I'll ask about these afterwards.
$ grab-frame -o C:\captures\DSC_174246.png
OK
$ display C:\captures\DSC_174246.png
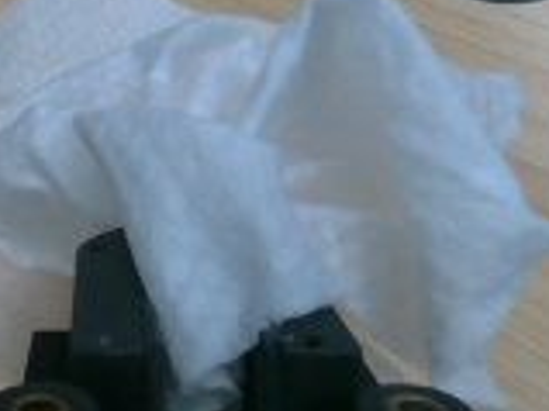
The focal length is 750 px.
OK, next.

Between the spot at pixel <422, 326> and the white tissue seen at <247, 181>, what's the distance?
Roughly 0.033m

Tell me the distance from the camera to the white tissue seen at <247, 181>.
Roughly 0.095m

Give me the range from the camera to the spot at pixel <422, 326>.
Roughly 0.108m

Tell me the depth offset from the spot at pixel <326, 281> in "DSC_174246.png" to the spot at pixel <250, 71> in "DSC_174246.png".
Roughly 0.038m

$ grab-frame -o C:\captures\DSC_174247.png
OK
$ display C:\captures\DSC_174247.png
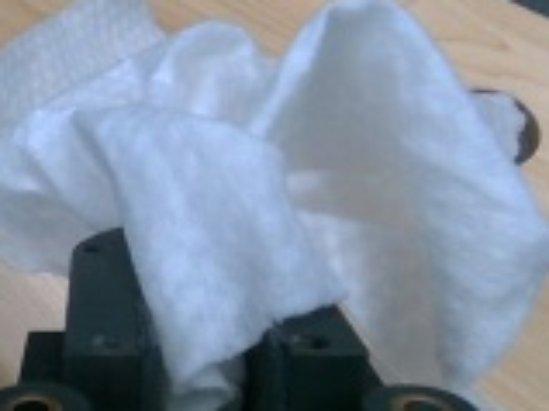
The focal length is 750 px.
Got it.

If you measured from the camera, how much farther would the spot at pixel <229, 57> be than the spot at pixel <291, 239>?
Roughly 0.039m

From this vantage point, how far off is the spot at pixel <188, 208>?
Roughly 0.094m

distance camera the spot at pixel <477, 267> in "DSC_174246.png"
Roughly 0.106m

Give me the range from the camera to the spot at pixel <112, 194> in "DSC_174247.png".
Roughly 0.114m

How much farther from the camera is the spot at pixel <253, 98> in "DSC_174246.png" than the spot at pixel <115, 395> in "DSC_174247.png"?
0.044m

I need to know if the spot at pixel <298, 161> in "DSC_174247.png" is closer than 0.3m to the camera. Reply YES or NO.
YES

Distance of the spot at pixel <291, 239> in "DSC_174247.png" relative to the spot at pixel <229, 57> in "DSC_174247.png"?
Roughly 0.050m

